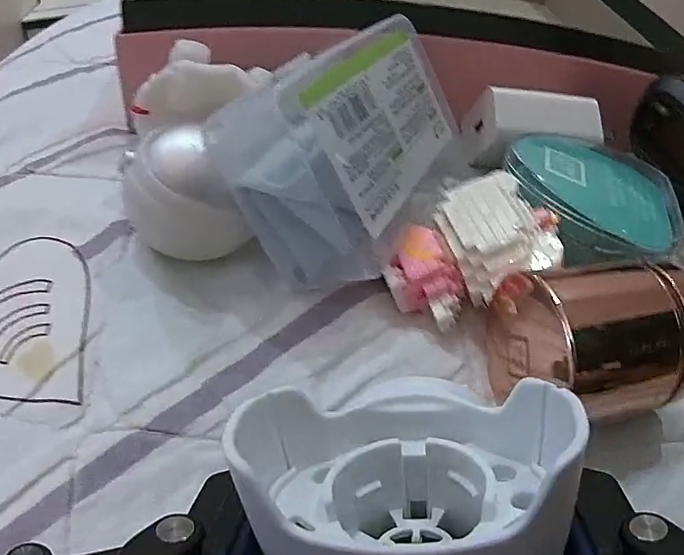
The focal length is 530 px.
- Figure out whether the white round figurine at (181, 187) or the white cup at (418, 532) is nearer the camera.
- the white cup
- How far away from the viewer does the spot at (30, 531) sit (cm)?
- About 10.4cm from the camera.
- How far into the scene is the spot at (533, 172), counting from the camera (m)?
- I'd say 0.169m.
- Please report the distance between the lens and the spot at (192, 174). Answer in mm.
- Looks like 145mm.
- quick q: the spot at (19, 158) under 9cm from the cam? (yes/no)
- No
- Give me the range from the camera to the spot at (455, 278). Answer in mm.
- It's roughly 152mm from the lens.
